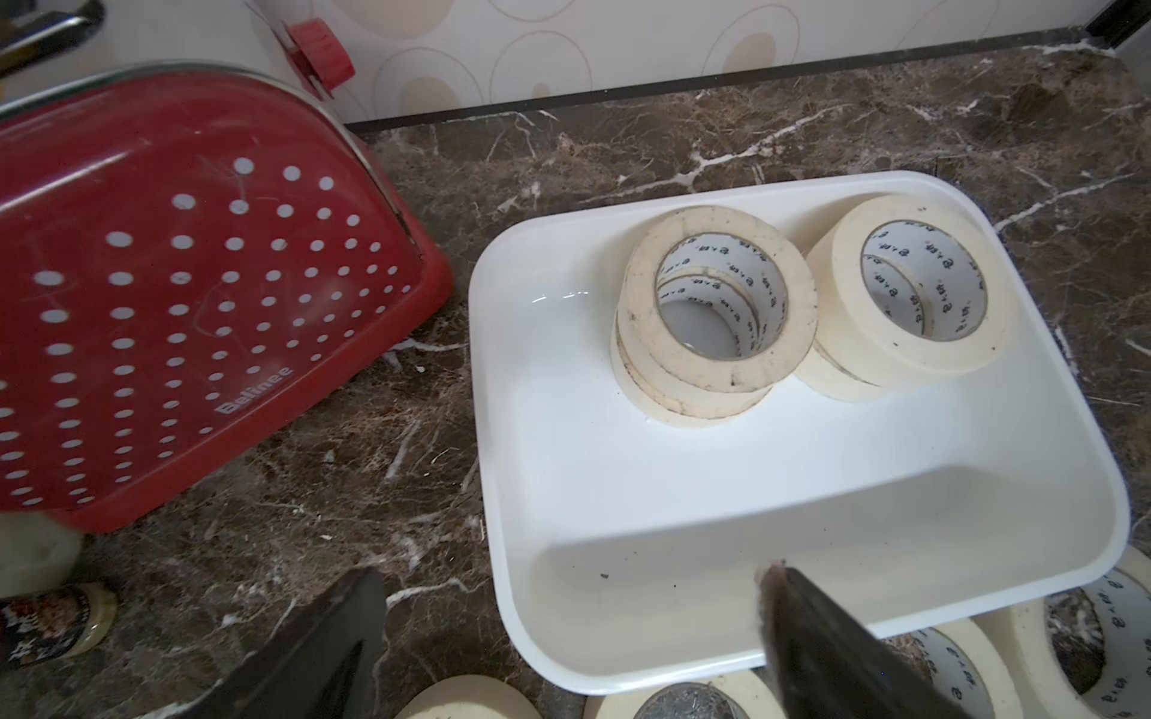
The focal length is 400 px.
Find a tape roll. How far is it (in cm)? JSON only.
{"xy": [913, 278], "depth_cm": 29.5}
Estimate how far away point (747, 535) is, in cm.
27.4
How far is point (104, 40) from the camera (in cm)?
13.5
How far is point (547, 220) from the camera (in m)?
0.26
